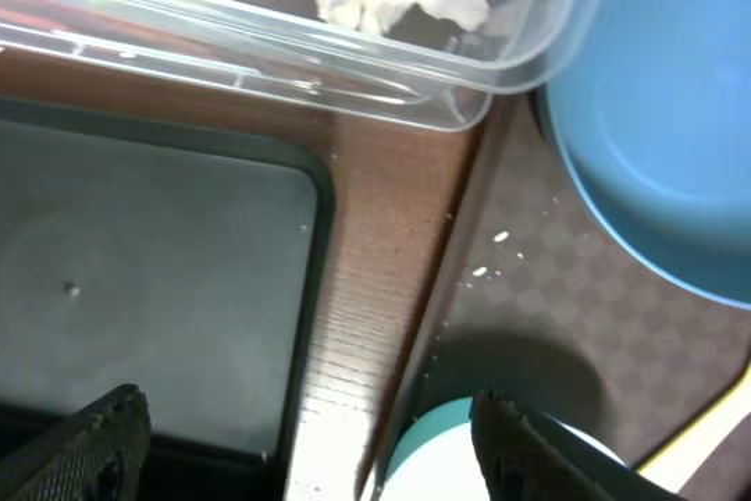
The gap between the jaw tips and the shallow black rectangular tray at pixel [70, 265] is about 19.9cm.
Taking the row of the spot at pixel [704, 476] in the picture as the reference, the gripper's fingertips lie above it.
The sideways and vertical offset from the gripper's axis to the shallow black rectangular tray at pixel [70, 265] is 13.0cm left and 4.2cm down.
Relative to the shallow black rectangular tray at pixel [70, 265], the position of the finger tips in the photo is lower.
